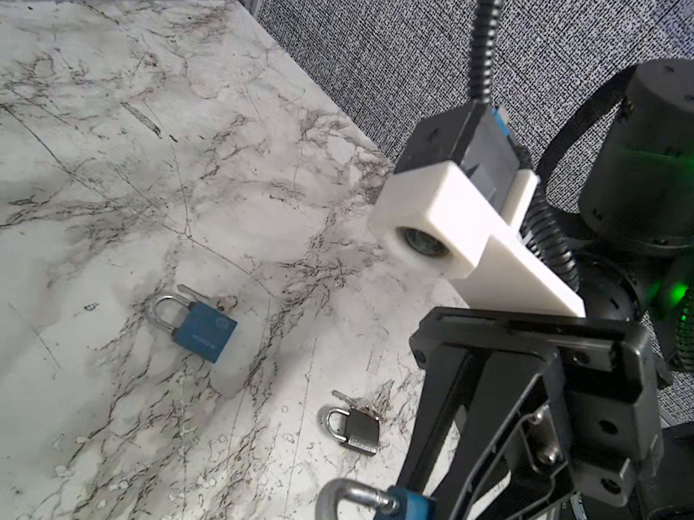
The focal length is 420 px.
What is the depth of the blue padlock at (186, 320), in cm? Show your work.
Real size ~ 6.5 cm
Endpoints: (153, 301), (226, 343)
Apparent size = sqrt((226 - 153)**2 + (343 - 301)**2) = 84 px
Distance = focal length * real size / apparent size = 420 * 6.5 / 84 = 32.5 cm
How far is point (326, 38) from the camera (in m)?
0.644
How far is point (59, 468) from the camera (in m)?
0.243
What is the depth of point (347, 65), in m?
0.649
